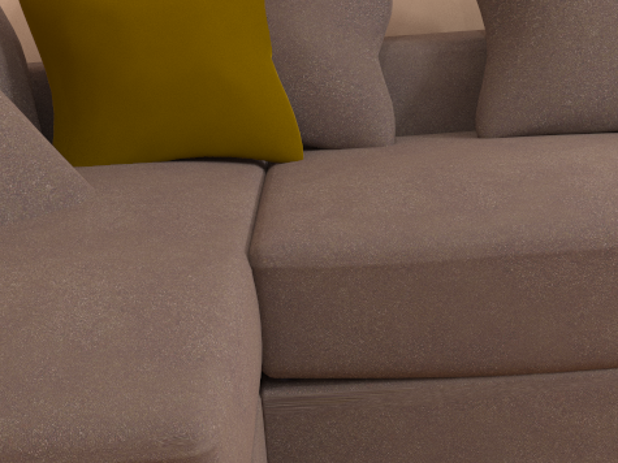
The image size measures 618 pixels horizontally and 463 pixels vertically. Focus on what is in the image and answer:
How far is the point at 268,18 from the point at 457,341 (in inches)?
41.8

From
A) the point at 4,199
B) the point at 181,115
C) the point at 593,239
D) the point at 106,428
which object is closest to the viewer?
the point at 106,428

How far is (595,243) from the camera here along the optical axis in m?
1.85

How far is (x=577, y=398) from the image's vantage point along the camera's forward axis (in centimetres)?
193

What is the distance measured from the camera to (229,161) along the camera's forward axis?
2.58 meters

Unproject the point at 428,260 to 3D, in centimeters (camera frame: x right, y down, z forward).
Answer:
(19, 5, 186)

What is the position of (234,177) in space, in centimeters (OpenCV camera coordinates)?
(-15, -11, 239)

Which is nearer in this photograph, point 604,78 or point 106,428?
point 106,428

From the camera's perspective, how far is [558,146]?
235 centimetres

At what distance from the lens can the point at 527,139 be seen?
2.50 m

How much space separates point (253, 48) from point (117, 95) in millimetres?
323

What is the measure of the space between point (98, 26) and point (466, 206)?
1.01 meters

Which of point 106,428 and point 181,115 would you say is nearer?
point 106,428

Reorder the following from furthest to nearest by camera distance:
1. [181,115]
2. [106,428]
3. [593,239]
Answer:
[181,115]
[593,239]
[106,428]

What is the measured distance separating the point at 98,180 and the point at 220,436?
43.8 inches

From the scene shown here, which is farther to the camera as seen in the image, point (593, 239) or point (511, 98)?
point (511, 98)

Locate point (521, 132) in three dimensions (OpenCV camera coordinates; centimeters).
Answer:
(47, -22, 257)

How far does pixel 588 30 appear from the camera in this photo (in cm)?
250

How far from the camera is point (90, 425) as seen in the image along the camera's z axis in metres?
1.27

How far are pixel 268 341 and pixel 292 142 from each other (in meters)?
0.75

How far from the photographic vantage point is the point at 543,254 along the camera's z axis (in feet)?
6.08

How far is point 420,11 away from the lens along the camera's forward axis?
10.5 ft

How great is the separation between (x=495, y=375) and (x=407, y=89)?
1.04m
